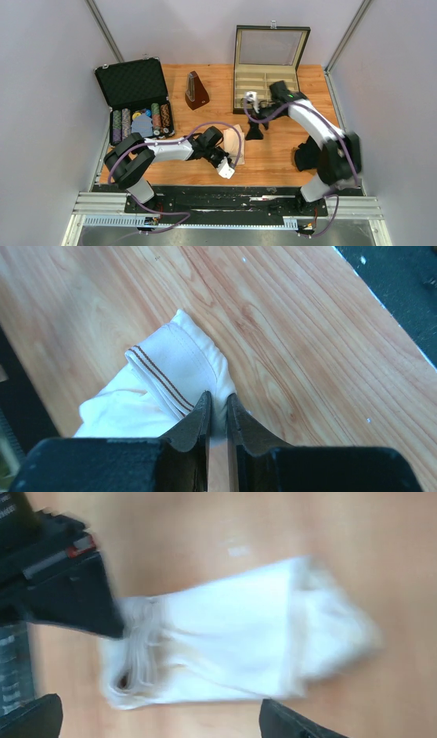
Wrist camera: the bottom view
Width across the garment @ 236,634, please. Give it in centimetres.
About 10.0 cm.
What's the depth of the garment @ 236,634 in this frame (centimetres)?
It's 26.9 cm away.
